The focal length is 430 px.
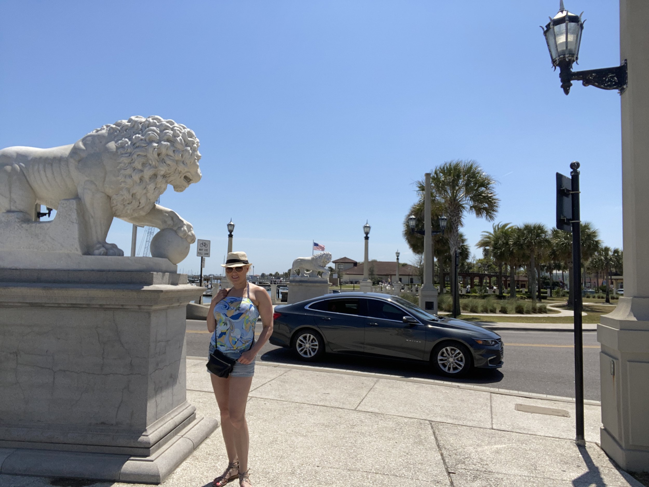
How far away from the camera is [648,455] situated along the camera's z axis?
12.2 feet

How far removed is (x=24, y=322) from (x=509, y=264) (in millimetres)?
44871

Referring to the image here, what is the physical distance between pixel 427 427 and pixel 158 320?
3001 millimetres

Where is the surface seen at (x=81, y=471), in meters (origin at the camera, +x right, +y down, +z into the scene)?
(-1.78, 1.67, 3.19)

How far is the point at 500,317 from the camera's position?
70.6ft

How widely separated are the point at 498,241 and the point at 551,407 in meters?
41.6

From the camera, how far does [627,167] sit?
4.12m

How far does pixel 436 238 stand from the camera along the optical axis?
40.8 meters

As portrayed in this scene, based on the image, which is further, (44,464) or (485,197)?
(485,197)

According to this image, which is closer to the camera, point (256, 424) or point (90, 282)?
point (90, 282)

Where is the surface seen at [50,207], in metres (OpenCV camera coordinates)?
(-2.64, -0.34, 4.19)

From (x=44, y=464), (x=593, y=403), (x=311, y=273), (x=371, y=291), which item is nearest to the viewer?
(x=44, y=464)

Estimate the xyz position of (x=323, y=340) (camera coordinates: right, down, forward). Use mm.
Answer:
(-24, 1982, 8875)

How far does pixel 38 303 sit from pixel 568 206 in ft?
17.1

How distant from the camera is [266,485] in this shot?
318cm

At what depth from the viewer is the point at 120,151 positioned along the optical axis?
377 cm

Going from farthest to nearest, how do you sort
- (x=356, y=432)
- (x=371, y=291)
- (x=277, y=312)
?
(x=371, y=291)
(x=277, y=312)
(x=356, y=432)

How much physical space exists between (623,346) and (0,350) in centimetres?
524

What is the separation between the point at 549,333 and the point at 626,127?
44.1 feet

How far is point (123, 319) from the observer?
3.43m

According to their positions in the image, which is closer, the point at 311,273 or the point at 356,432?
the point at 356,432

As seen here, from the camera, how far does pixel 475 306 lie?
23969 millimetres

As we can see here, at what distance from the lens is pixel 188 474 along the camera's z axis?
331 cm
